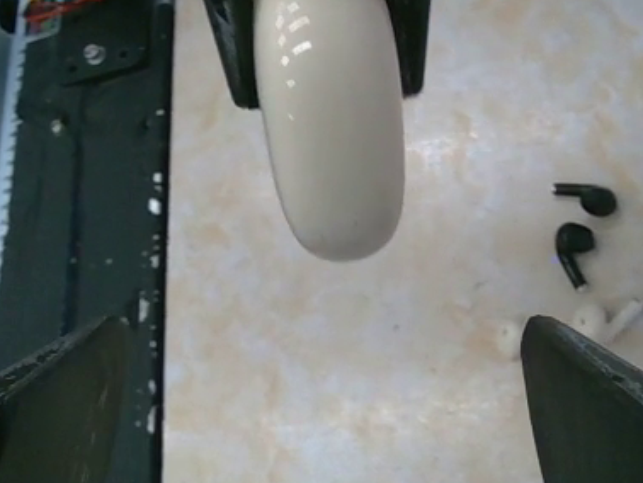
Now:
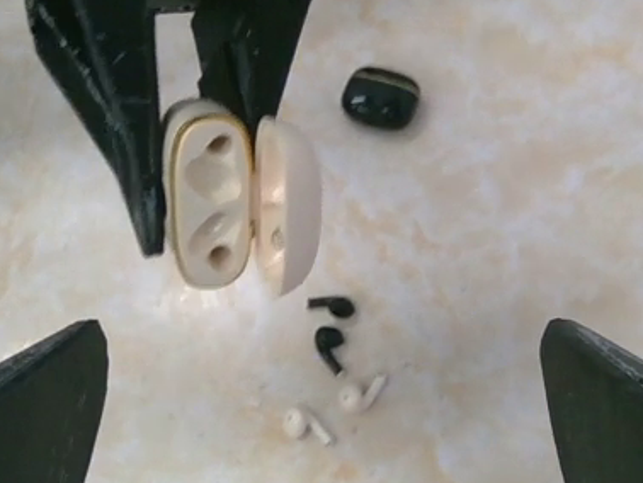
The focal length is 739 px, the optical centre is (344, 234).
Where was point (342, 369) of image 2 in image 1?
[585, 283]
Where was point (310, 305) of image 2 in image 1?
[557, 191]
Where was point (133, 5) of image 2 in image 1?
moved
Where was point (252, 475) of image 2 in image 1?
[448, 388]
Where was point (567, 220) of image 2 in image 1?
out of view
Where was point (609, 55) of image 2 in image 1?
out of view
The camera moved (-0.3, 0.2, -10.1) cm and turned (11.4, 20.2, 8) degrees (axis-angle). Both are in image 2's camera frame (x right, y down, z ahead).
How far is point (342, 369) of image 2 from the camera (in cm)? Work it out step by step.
Same point in image 1: (585, 283)
Lens distortion: small
Without the rotation = (585, 283) rotated by (-11.4, -20.2, -8) degrees = (334, 413)
Shift in y = 413 - 369 = 44 px
Pixels from centre = 413 - 234 = 179 px
Depth = (focal length · move down - pixels from centre · move ahead) / shift = (739 · 0.2 - 179 · (-10.1)) / 44 = (147.8 - (-1807.9)) / 44 = 1955.7 / 44 = 44.4 cm
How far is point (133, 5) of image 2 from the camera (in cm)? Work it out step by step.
Same point in image 1: it moved, so can't triangulate
Depth by eye ≈ 17.6 cm
